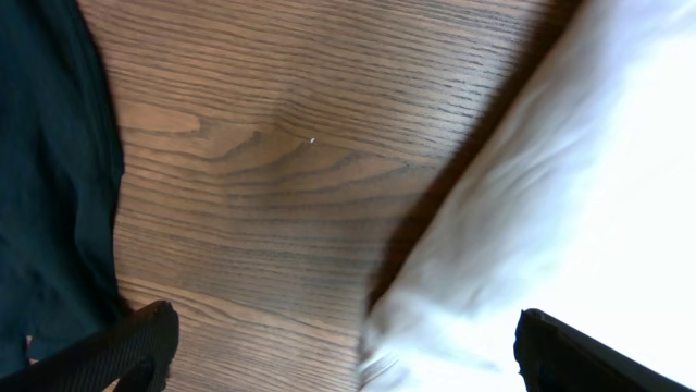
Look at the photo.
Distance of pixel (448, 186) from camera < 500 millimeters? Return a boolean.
true
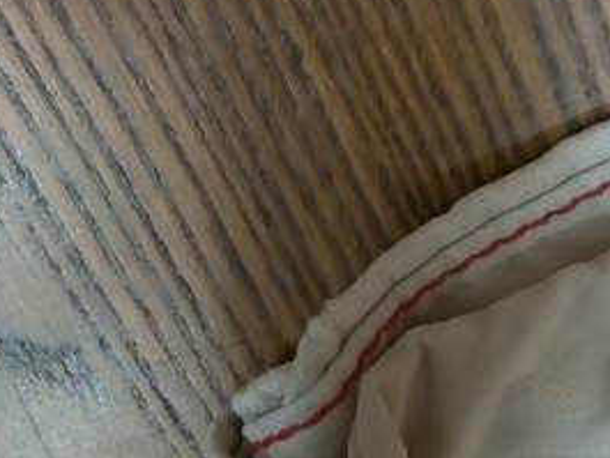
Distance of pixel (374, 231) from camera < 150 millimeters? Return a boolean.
true
